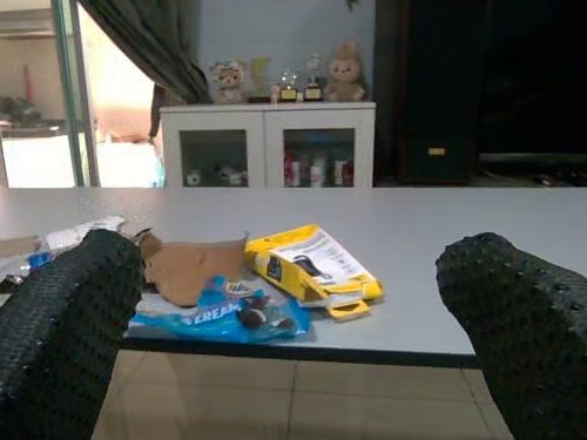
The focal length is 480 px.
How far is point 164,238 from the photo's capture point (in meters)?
0.670

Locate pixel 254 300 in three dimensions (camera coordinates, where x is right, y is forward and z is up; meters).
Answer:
(-0.038, 0.445, -0.076)

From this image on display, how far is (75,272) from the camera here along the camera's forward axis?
7.5cm

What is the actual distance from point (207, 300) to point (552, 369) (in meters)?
0.397

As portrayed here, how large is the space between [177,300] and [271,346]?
12.0 cm

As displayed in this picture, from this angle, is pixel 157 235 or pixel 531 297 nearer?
pixel 531 297

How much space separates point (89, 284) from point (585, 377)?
0.244 feet

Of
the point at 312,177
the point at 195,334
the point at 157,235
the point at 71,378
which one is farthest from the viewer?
the point at 312,177

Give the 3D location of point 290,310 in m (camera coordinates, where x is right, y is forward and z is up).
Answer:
(-0.004, 0.450, -0.086)

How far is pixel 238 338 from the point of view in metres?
0.415

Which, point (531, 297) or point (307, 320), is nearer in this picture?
point (531, 297)

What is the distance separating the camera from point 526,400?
0.079m

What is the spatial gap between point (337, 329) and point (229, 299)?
10.5 centimetres

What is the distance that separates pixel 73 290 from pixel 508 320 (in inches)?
2.85

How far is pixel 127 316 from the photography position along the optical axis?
90 mm

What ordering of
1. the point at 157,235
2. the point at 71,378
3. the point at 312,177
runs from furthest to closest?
1. the point at 312,177
2. the point at 157,235
3. the point at 71,378

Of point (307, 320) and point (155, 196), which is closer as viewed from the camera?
point (307, 320)

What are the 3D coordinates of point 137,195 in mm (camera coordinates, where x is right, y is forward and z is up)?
(-313, 925, 50)

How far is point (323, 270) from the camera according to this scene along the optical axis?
511 millimetres

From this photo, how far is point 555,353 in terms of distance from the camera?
0.238 ft

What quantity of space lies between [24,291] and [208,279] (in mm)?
421

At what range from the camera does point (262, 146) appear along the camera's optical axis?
4.959ft

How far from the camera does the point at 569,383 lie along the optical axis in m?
0.069
